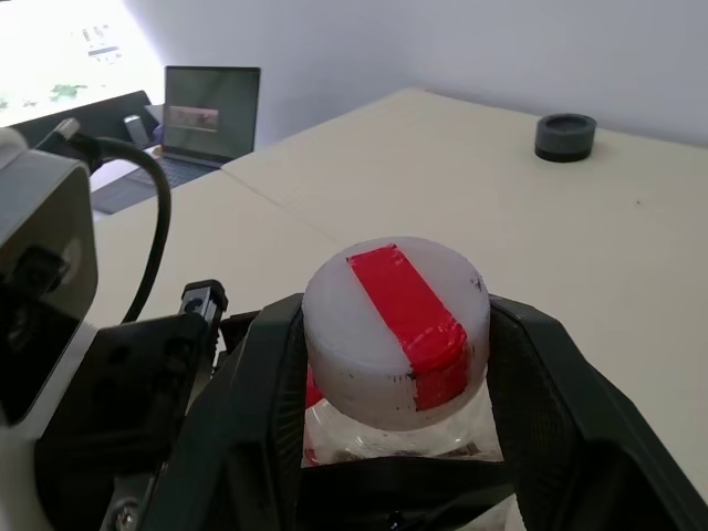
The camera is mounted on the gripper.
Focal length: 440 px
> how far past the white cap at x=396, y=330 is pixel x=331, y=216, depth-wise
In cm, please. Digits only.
39.6
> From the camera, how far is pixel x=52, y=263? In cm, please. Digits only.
9.5
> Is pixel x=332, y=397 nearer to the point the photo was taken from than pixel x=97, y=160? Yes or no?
yes
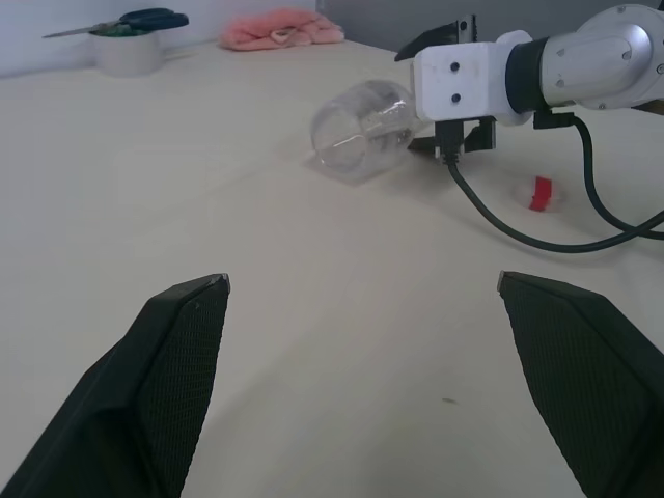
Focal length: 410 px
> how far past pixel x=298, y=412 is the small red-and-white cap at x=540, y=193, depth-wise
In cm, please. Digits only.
12.2
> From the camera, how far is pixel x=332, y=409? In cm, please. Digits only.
18.2
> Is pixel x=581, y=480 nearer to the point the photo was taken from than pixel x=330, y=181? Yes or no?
yes
